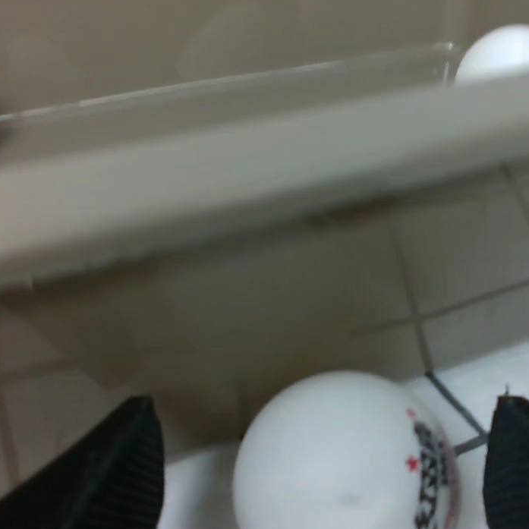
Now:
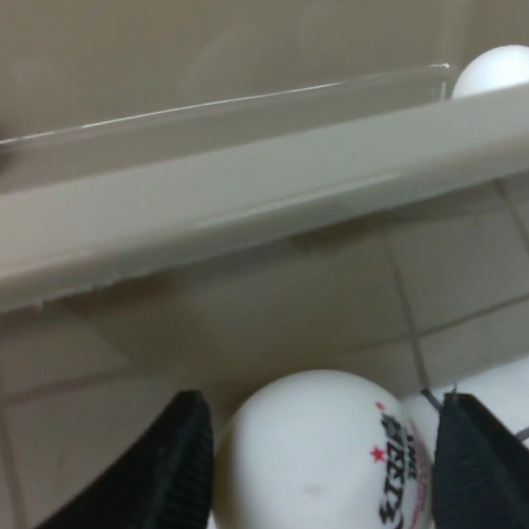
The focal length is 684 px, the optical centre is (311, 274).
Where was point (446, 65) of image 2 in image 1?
[450, 45]
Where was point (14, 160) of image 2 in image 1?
[8, 137]
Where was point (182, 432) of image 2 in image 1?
on the gripper
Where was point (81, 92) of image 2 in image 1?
[78, 68]
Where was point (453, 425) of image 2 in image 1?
on the gripper
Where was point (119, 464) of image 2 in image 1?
on the gripper
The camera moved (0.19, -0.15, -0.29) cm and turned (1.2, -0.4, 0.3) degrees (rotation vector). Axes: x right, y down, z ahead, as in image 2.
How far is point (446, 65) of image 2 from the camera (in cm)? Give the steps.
Match in image 1: (450, 45)
Lens distortion: small
Corrected for the turn = (450, 45) rotated by (-1.2, 0.4, -0.3) degrees = (453, 60)
Parallax in x = 453 - 446 = 7 px, too small to triangulate
Depth by eye ≈ 29.9 cm
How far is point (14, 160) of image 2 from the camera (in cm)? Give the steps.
Match in image 1: (8, 137)
Lens distortion: small
Corrected for the turn = (8, 137) rotated by (-1.2, 0.4, -0.3) degrees = (14, 154)
Parallax in y = 154 - 160 = -6 px, too small to triangulate
Depth by eye ≈ 24.1 cm
